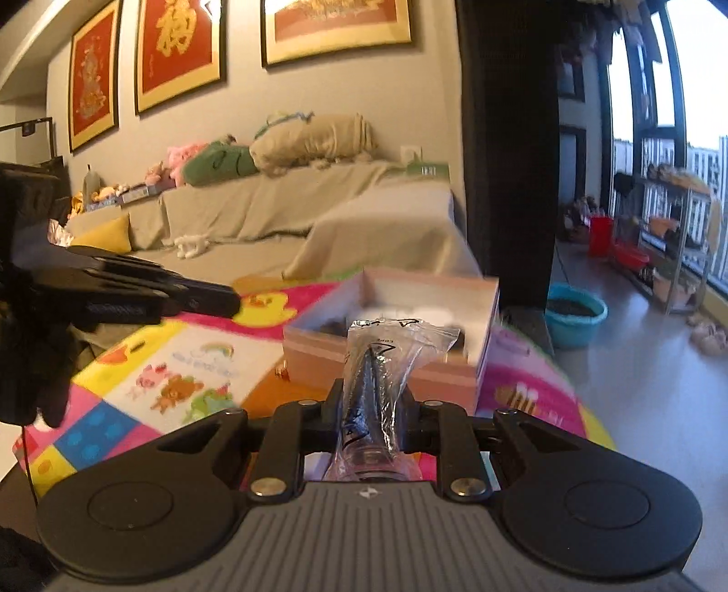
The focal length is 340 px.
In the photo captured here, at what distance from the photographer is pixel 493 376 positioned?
35.5 cm

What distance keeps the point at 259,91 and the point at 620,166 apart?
328.8 centimetres

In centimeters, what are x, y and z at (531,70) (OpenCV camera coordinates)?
(49.1, -71.3, 75.2)

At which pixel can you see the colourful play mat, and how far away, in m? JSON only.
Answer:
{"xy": [191, 355], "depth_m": 0.422}

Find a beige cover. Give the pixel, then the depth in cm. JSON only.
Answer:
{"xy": [273, 219], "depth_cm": 127.9}

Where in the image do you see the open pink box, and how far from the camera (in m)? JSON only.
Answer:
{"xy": [455, 378], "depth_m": 0.279}

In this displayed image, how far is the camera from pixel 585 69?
7.732ft

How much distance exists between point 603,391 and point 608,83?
328.5 centimetres

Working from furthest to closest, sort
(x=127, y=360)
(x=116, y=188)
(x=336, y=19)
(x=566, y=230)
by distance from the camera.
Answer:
(x=566, y=230) > (x=116, y=188) > (x=336, y=19) > (x=127, y=360)

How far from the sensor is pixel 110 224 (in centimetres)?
137.9

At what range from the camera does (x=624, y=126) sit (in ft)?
7.315

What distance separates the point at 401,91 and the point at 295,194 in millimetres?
621

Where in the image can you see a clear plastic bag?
(387, 346)

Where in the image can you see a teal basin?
(576,314)

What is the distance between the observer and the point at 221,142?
4.379 feet

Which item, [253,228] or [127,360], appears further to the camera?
[253,228]

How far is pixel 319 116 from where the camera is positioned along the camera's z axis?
113.7 cm

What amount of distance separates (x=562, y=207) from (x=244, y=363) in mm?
3552

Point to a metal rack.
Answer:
[682, 241]

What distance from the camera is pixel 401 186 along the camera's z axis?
2.989ft

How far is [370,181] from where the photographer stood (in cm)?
115.9

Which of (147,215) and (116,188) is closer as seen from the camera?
(147,215)

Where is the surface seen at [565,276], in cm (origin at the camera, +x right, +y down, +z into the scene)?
(131.7, -20.9, 199.7)
